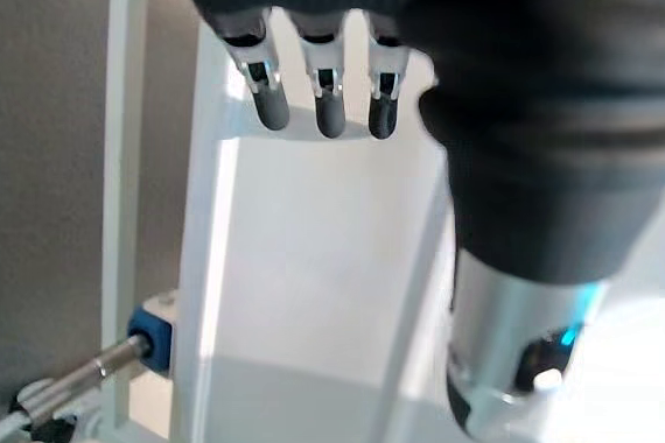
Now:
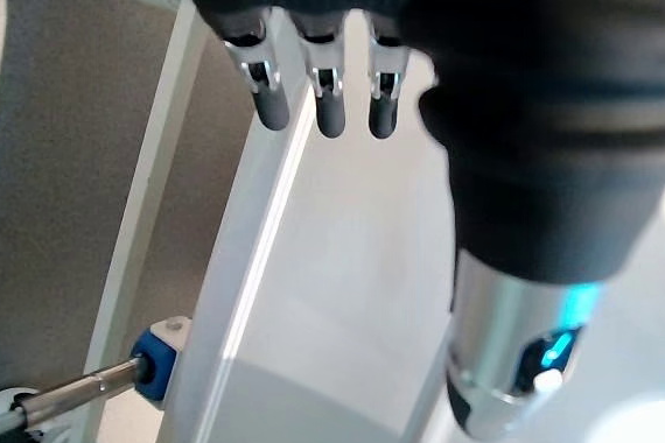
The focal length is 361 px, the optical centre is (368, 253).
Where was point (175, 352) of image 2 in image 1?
[170, 326]
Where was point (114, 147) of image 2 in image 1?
[81, 133]
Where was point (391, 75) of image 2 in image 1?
on the gripper
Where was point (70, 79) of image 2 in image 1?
[20, 68]
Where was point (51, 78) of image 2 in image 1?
[1, 71]
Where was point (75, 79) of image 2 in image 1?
[24, 68]
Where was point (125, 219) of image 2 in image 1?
[106, 205]
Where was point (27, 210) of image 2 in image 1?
[10, 210]
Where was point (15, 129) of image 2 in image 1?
out of view
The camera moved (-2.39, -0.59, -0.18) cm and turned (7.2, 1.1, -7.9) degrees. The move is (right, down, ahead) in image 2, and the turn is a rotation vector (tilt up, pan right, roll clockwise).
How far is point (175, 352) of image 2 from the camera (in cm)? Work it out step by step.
Match in image 1: (170, 326)
Lens distortion: small
Without the rotation = (170, 326) rotated by (-7.2, -1.1, 7.9) degrees = (143, 346)
Parallax in x = 143 − 175 = -32 px
Pixels from centre = 143 − 368 = -225 px
Depth = (focal length × move right − pixels from centre × move ahead) / parallax = (361 × (-2.39) − (-225) × (-0.18)) / (-32) = (-862.79 − 40.5) / (-32) = -903.29 / (-32) = 28.2 cm
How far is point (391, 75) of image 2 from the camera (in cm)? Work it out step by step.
Match in image 1: it moves with the camera, so can't triangulate
Depth by eye ≈ 15.0 cm
